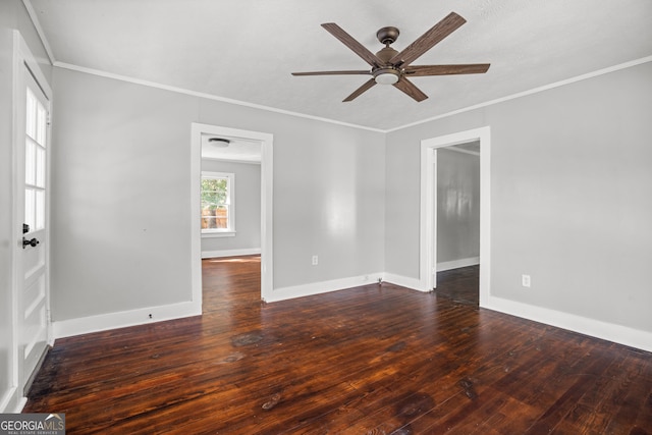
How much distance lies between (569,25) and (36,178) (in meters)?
4.09

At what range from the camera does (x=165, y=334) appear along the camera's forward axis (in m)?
2.92

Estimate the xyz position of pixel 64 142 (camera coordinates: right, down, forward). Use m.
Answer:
(-2.39, -0.69, 2.81)

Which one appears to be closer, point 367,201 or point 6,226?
point 6,226

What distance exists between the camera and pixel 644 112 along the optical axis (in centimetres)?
264

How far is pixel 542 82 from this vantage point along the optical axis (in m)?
3.11

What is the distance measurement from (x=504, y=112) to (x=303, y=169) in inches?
101

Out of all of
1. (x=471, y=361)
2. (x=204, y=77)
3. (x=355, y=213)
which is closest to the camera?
(x=471, y=361)

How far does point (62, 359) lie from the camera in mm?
2414

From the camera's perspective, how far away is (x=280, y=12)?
2.02m

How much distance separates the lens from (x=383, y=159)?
5086 mm

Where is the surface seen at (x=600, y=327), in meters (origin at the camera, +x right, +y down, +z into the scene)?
(2.57, 1.03, 2.87)

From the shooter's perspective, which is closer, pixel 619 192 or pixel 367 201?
pixel 619 192

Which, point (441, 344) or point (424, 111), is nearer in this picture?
point (441, 344)

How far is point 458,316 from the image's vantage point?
342 cm

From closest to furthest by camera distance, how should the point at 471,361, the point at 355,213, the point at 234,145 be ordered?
the point at 471,361 → the point at 355,213 → the point at 234,145

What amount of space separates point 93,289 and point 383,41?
3364 mm

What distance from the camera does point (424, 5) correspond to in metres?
1.93

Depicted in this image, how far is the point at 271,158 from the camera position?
13.1ft

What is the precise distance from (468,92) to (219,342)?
11.7 feet

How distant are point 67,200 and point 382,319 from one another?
3286mm

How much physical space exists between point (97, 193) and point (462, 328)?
3798 mm

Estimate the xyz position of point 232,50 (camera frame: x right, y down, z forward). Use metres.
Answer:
(-0.76, -1.37, 2.51)
